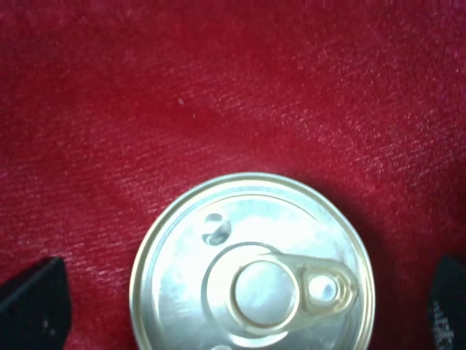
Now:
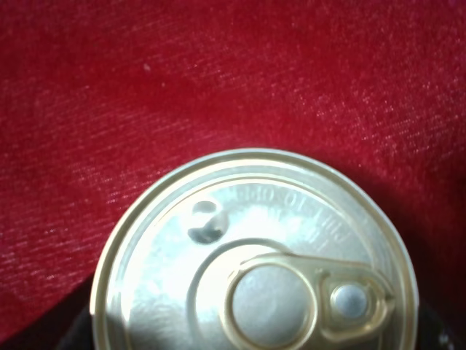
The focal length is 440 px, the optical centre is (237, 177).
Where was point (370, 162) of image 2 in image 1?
[361, 179]
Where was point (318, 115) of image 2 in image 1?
[319, 140]
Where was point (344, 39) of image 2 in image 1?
[340, 79]
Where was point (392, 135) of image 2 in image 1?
[380, 156]
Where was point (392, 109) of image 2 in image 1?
[379, 135]
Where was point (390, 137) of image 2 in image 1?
[378, 158]
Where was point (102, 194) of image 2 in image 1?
[144, 204]
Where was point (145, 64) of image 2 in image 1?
[179, 99]
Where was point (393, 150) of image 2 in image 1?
[380, 169]
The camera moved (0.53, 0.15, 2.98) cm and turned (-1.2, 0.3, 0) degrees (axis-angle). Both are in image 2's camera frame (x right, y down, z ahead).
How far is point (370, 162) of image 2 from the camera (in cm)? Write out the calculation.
Same point in image 1: (361, 179)
Lens distortion: small
With the camera's turn undone = (361, 179) rotated by (1.2, -0.3, 0) degrees = (359, 170)
Disparity in x = 359 − 370 = -11 px
Pixels from centre = 359 − 237 = 122 px
Depth = (focal length × move right − pixels from centre × move ahead) ÷ disparity = (440 × 0.53 − 122 × 2.98) ÷ (-11) = (233.2 − 363.56) ÷ (-11) = -130.36 ÷ (-11) = 11.9 cm
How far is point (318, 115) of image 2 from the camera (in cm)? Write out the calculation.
Same point in image 1: (319, 140)
Lens distortion: small
With the camera's turn undone = (319, 140) rotated by (1.2, -0.3, 0) degrees = (317, 131)
Disparity in y = 131 − 115 = 16 px
Pixels from centre = 131 − 177 = -46 px
Depth = (focal length × move down − pixels from centre × move ahead) ÷ disparity = (440 × 0.15 − (-46) × 2.98) ÷ 16 = (66 − (-137.08)) ÷ 16 = 203.08 ÷ 16 = 12.7 cm
